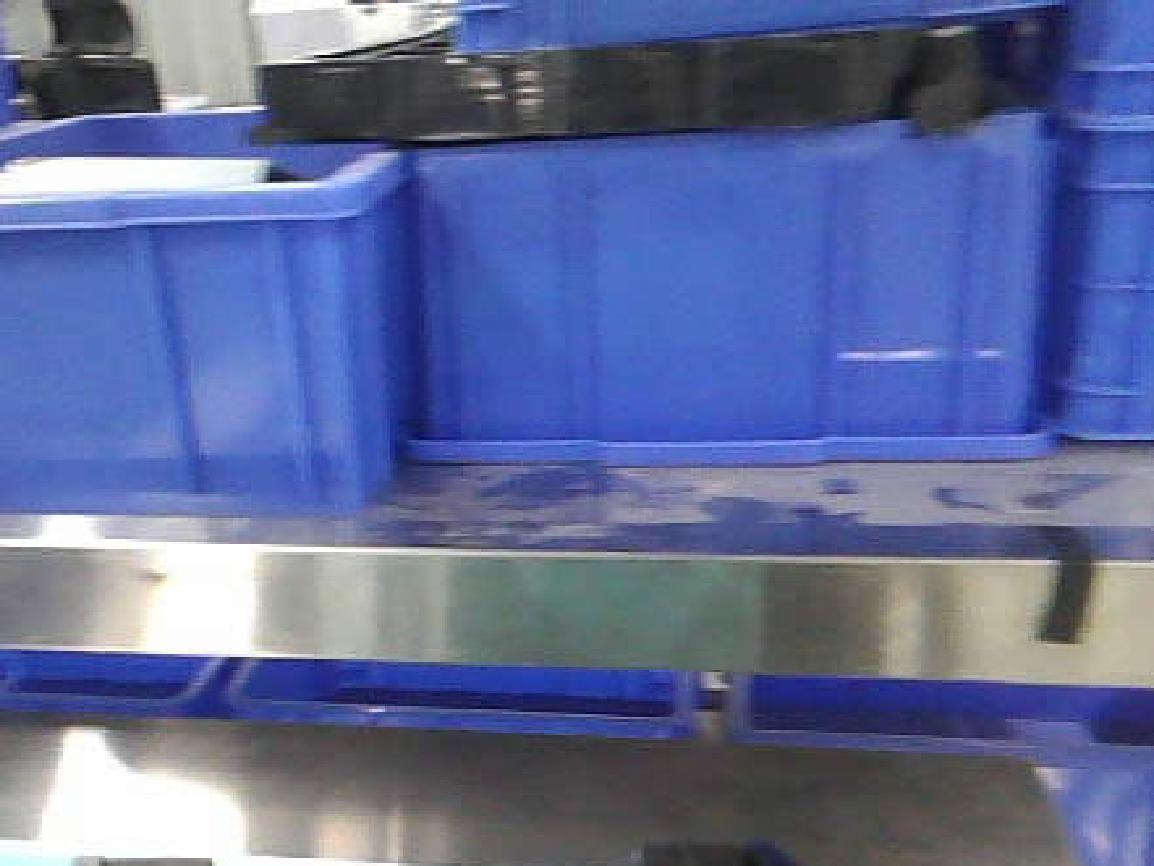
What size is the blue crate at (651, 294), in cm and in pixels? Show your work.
Real size ~ 32.4 cm
Opposite edges: (426, 301), (1041, 284)
Apparent size = sqrt((1041 - 426)**2 + (301 - 284)**2) = 615 px
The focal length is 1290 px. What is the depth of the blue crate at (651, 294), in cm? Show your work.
Depth = focal length * real size / apparent size = 1290 * 32.4 / 615 = 68.0 cm
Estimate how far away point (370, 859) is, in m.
0.562
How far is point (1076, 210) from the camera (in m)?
0.675
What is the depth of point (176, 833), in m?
0.592
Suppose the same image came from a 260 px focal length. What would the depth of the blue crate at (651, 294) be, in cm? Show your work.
Depth = focal length * real size / apparent size = 260 * 32.4 / 615 = 13.7 cm
